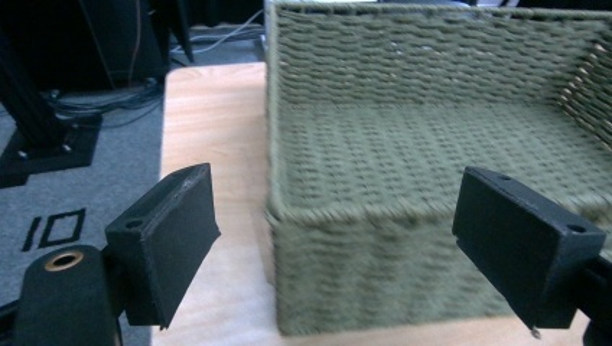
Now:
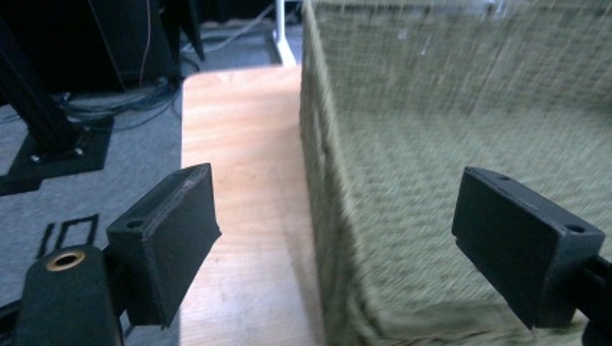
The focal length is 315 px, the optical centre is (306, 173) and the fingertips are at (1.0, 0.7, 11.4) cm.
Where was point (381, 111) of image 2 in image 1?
[343, 100]
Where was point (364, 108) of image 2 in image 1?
[328, 97]
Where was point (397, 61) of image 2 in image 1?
[354, 56]
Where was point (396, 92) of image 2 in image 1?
[355, 84]
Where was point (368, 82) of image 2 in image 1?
[330, 75]
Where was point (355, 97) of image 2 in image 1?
[319, 87]
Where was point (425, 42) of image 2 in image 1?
[377, 40]
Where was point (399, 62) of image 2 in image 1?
[355, 57]
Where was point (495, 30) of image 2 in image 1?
[437, 31]
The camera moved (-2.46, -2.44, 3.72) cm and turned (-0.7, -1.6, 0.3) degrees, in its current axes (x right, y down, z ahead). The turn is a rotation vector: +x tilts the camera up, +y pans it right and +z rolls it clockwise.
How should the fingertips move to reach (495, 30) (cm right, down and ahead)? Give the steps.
Same point in image 1: (437, 31)
Lens distortion: small
Without the rotation = (437, 31) rotated by (0.7, 1.6, -0.3) degrees = (447, 24)
Shift in x = 447 - 495 = -48 px
Pixels from centre = 447 - 306 = 141 px
Depth = (focal length * move right - pixels from centre * move ahead) / shift = (315 * (-2.46) - 141 * 3.72) / (-48) = (-774.9 - 524.52) / (-48) = -1299.42 / (-48) = 27.1 cm
Right of the camera: about 16.5 cm
Down from the camera: about -12.4 cm
Offset = (right, down, depth) - fingertips = (16.5, -12.4, 27.1) - (1.0, 0.7, 11.4) = (15.5, -13.1, 15.7) cm
Would closing now pinch that exact spot? no
